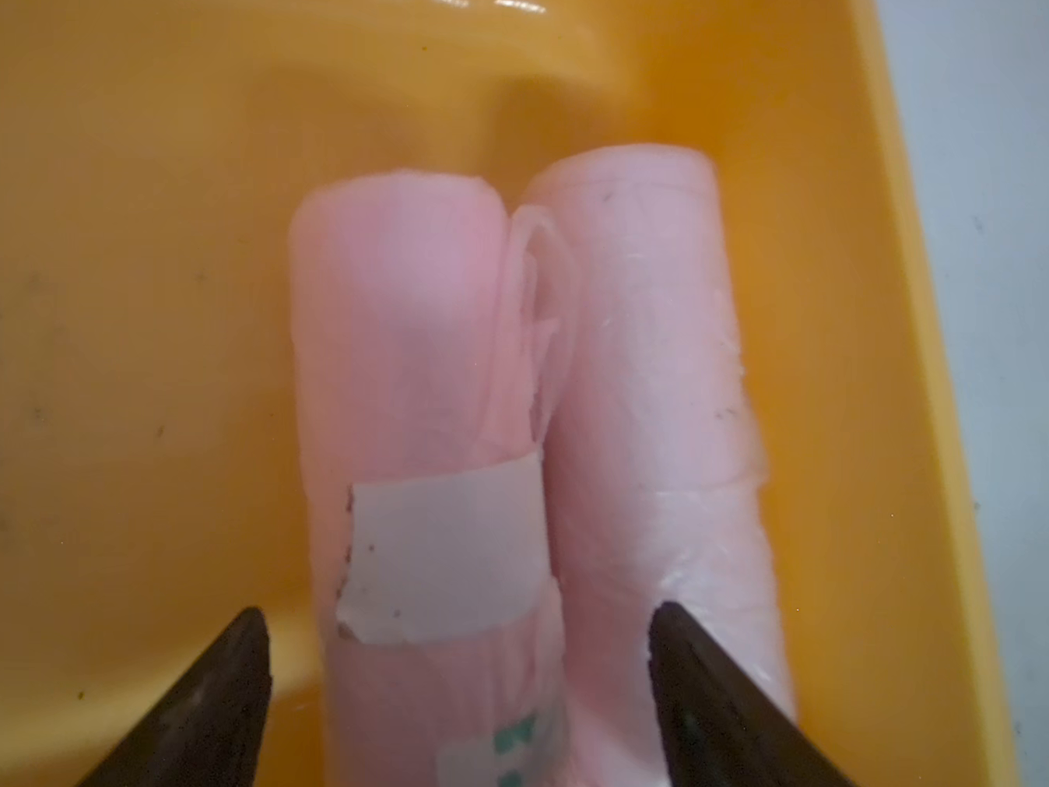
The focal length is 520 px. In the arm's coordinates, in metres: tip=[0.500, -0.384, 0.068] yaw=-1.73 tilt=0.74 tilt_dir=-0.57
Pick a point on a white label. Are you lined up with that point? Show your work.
White label: at (447, 551)
Where the gripper would land if lowered vertically: (455, 638)
Gap right in the picture ~ -0.006 m
Gap up in the picture ~ 0.016 m
Picture right, in the arm's axes = (cos(yaw), sin(yaw)) = (cos(-1.73), sin(-1.73)) = (-0.159, -0.987)
Picture up, in the arm's axes = (-sin(yaw), cos(yaw)) = (0.987, -0.159)
Move = gap right * picture right + gap up * picture up = -0.006 * (-0.159, -0.987) + 0.016 * (0.987, -0.159) = (0.017, 0.003) m
Target = tip + move = (0.500, -0.384) + (0.017, 0.003) = (0.517, -0.381) m
Distance to move = sqrt(0.017**2 + 0.003**2) = 0.017 m
Lined up (within 0.02 m)? 0.017 < 0.02, so yes
